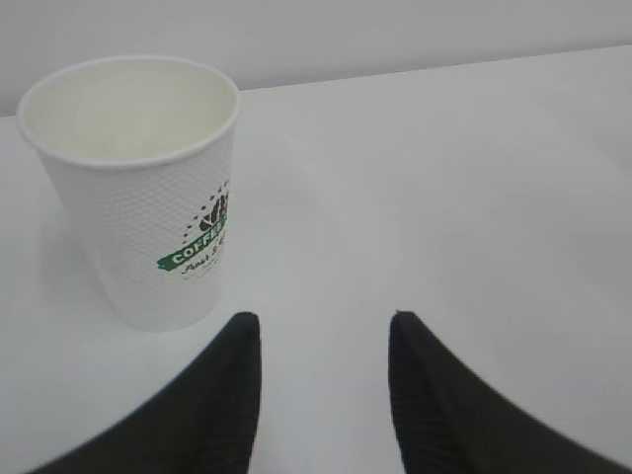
**Question:** Would a 10 cm slot accommodate the paper cup at <130, 132> widthwise? (yes/no)
**Answer:** Yes.

**Question:** Report the depth value at the paper cup at <130, 132>. Give it in centimetres. Just the number.
**Answer:** 24.2

**Question:** Roughly how long would you say the paper cup at <130, 132> is? Give it in centimetres. Just the number.
**Answer:** 11.3

